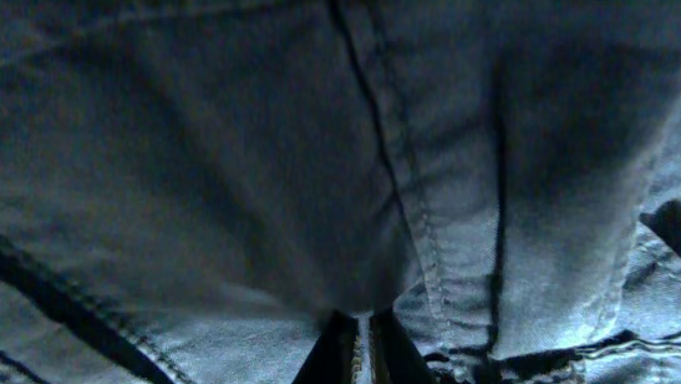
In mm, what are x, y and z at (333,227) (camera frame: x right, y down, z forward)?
(-1, 7, 83)

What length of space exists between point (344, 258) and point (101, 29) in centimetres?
5.9

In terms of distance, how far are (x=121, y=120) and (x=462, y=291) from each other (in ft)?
0.260

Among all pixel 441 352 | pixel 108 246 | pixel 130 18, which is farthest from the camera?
pixel 441 352

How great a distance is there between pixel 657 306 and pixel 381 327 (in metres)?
0.078

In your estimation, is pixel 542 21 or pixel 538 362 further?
pixel 538 362

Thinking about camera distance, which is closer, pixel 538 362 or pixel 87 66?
pixel 87 66

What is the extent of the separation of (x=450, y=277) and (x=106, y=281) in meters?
0.075

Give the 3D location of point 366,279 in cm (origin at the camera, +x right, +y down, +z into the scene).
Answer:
(0.6, 2.0, 9.0)

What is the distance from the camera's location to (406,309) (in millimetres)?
98

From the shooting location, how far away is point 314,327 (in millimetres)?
99

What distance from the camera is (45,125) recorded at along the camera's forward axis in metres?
0.070

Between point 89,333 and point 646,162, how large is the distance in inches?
5.01

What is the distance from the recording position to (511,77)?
0.228 feet

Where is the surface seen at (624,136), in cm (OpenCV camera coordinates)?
(5.4, -1.1, 7.3)

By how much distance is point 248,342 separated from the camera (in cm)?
10.1

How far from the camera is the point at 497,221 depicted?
0.277 feet

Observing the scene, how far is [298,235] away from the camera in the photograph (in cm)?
8.4

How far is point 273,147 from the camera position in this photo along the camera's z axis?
0.246 ft

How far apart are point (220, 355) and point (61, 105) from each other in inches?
2.64

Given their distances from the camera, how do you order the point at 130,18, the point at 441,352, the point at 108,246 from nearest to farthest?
the point at 130,18, the point at 108,246, the point at 441,352

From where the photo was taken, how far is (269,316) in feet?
0.315
